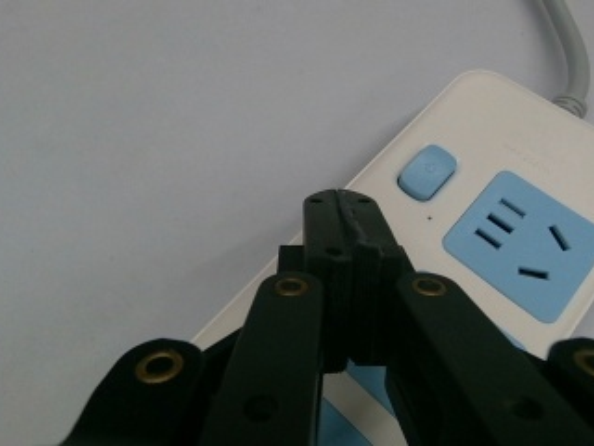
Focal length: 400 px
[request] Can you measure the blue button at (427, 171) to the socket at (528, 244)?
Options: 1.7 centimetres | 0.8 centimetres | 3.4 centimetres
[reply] 3.4 centimetres
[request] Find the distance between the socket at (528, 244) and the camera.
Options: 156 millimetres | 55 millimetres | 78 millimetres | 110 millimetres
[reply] 110 millimetres
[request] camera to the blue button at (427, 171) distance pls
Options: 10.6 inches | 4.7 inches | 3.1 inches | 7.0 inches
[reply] 4.7 inches
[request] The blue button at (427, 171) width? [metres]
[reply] 0.012 metres
